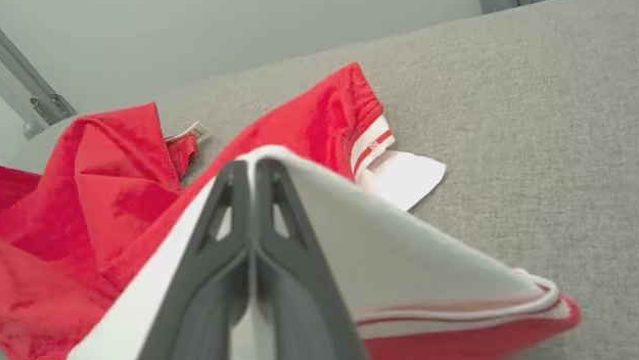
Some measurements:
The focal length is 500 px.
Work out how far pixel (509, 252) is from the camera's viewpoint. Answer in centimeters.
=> 25.0cm
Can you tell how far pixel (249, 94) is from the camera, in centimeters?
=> 46.2cm
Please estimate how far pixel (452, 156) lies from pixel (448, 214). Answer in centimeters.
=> 4.2cm
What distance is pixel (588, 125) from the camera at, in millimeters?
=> 286mm
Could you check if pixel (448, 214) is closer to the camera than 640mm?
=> Yes
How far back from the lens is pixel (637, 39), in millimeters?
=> 321mm
